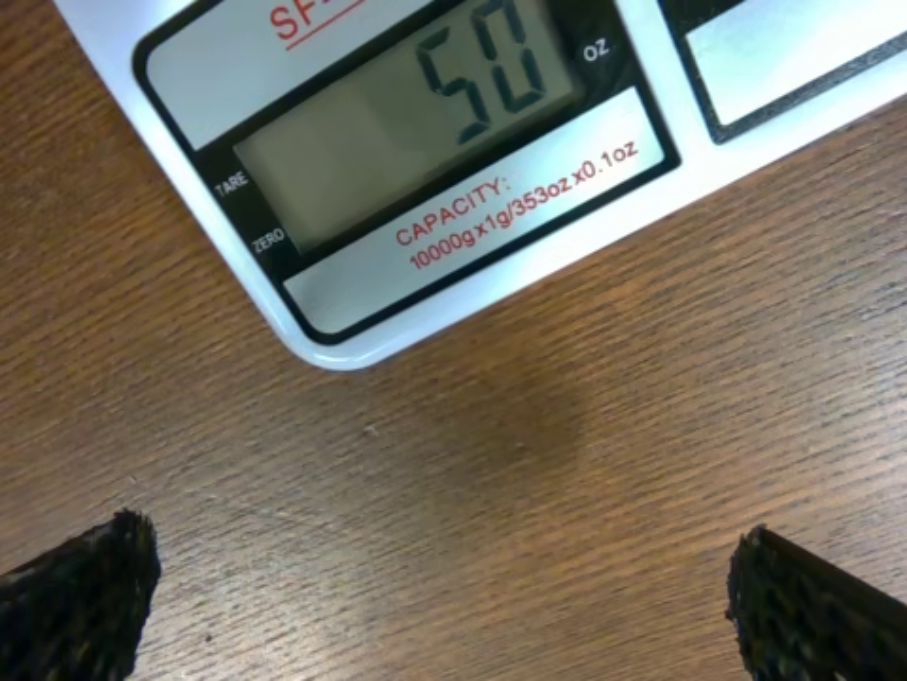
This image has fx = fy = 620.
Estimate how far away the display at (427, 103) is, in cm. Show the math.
Actual span ≈ 5.1 cm
Edges: (265, 196), (554, 31)
Span in pixels = √((554 - 265)² + (196 - 31)²) = 333 px
Depth = focal length × actual span / span in pixels = 620 × 5.1 / 333 = 9.5 cm
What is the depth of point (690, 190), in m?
0.098
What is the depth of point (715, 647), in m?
0.133
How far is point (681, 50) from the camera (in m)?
0.090
